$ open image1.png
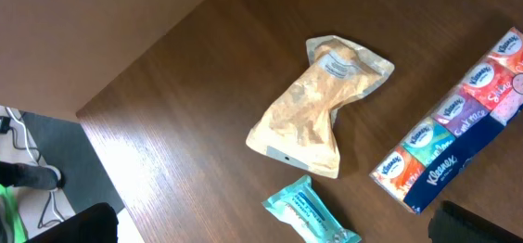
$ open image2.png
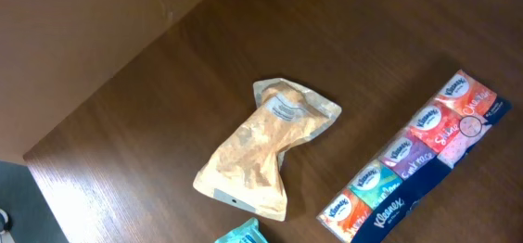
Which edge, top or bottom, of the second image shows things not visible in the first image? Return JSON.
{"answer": "top"}
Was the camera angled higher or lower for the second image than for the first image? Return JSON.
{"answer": "higher"}
